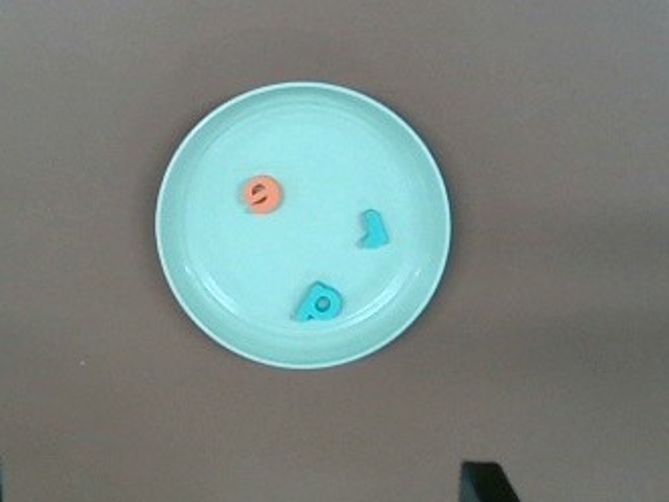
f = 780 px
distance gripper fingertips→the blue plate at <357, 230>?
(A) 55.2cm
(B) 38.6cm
B
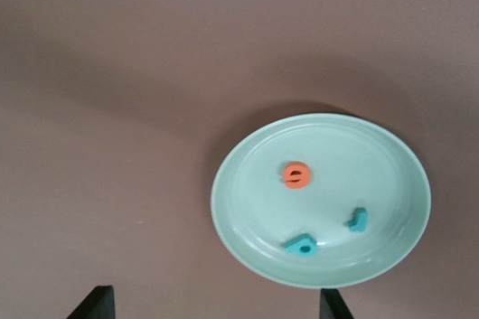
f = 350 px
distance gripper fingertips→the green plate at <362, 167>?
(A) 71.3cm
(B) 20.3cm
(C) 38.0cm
B
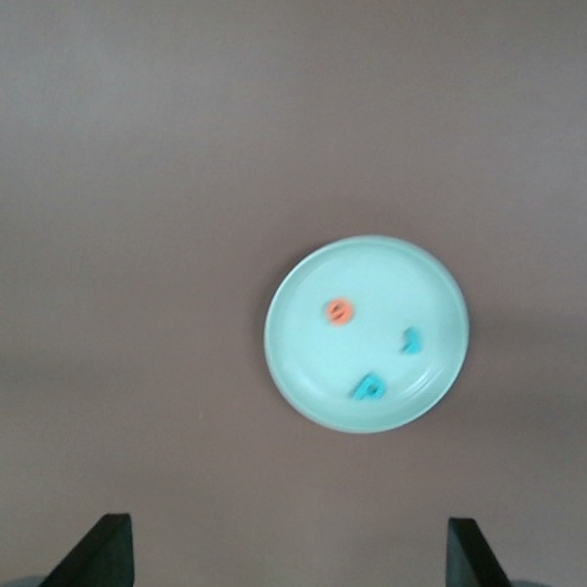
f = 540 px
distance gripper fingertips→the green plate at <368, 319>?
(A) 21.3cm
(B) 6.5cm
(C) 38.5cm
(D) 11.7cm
C
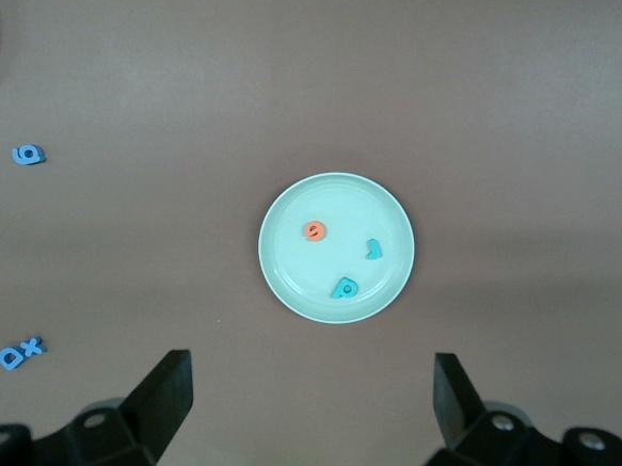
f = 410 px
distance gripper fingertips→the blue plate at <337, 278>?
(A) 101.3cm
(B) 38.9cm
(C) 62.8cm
B
